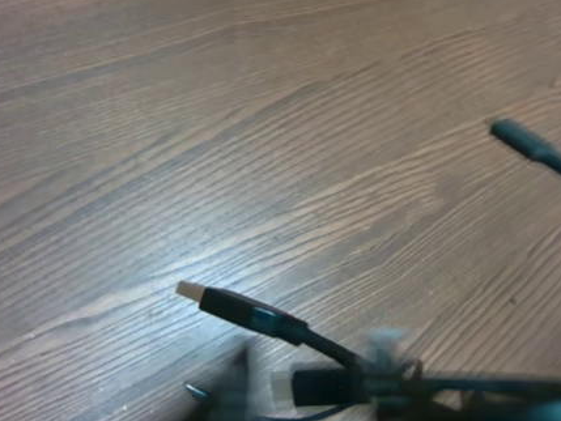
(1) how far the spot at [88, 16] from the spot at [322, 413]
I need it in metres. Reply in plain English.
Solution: The real-world distance between the spot at [88, 16] and the spot at [322, 413] is approximately 0.450 m.
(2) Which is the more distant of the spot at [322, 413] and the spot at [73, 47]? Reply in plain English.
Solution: As for the spot at [322, 413] and the spot at [73, 47], the farther away is the spot at [73, 47].
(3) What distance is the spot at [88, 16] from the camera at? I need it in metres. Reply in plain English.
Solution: The range from the camera to the spot at [88, 16] is 0.454 m.
